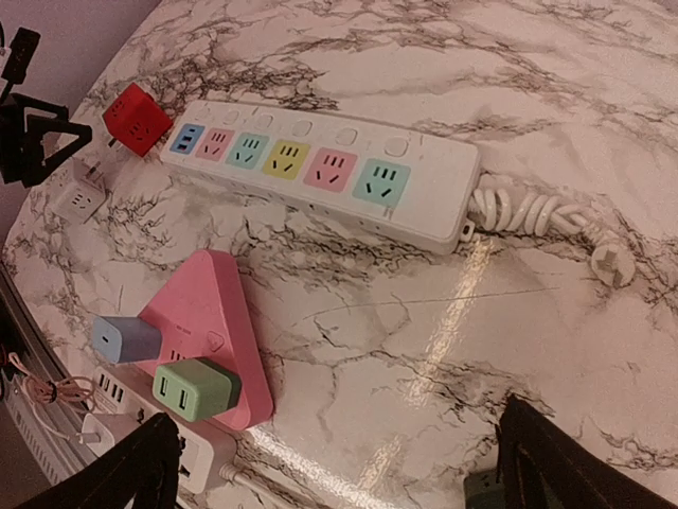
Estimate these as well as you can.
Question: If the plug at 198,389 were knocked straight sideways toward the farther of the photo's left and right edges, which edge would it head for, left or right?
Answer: Right

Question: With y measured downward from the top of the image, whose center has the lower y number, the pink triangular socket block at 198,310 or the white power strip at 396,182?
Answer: The white power strip

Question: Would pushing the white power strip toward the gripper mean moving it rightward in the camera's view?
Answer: No

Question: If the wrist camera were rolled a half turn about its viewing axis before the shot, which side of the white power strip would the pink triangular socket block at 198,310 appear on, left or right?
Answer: Right

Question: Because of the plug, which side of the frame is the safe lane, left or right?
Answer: Right

